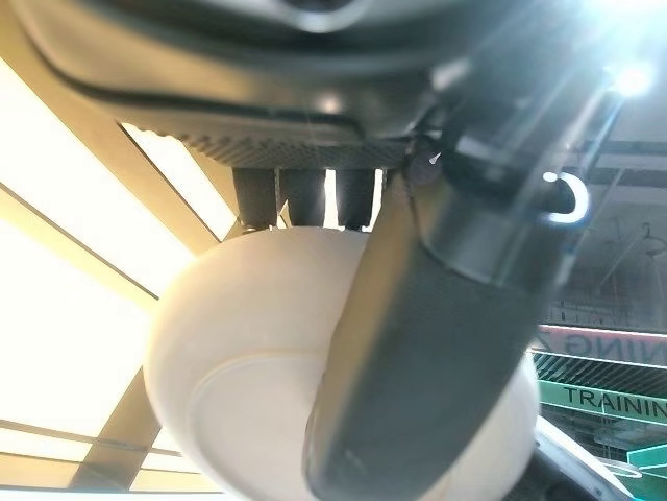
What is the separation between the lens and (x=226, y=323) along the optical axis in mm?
97

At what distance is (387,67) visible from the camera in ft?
0.15

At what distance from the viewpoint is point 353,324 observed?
0.240 feet

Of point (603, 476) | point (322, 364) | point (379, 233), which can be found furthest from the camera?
point (603, 476)

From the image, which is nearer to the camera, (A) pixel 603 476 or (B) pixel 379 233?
(B) pixel 379 233

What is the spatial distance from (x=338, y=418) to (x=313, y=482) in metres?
0.04

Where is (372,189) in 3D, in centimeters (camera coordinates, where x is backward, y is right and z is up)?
(-10.4, 0.8, 2.5)

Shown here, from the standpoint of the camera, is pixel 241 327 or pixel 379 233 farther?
pixel 241 327

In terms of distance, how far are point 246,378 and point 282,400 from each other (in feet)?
0.05

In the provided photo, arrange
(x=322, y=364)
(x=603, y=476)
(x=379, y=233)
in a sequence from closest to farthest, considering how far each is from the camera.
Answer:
(x=379, y=233) < (x=322, y=364) < (x=603, y=476)

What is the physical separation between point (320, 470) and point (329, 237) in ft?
0.23

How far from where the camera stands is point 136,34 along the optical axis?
0.154ft

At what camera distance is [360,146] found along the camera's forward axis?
63mm

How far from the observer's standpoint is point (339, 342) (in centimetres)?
7.8

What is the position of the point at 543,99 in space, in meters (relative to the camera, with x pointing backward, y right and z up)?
(-0.051, 0.032, 0.027)

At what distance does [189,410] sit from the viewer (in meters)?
0.11

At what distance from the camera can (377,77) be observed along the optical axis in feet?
0.16

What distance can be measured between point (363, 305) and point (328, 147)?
35mm

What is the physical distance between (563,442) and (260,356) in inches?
6.92

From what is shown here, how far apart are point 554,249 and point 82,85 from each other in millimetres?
87

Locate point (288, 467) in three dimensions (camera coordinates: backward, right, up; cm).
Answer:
(-11.8, -2.3, -7.6)

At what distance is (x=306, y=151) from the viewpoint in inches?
2.61

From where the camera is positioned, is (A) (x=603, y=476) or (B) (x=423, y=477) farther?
(A) (x=603, y=476)
